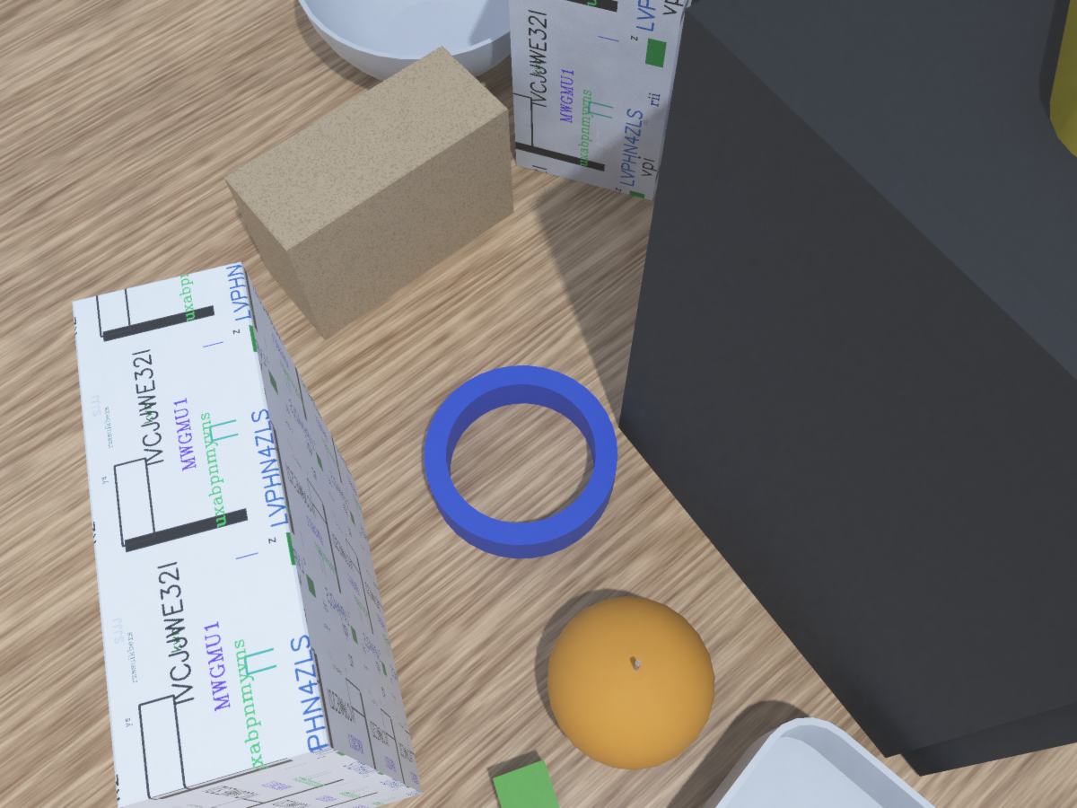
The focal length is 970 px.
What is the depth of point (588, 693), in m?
0.404
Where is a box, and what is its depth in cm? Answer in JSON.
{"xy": [379, 189], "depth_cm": 48.0}
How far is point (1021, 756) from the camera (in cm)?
45.0
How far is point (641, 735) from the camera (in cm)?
39.9
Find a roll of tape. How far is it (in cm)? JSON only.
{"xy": [506, 393], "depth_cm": 51.6}
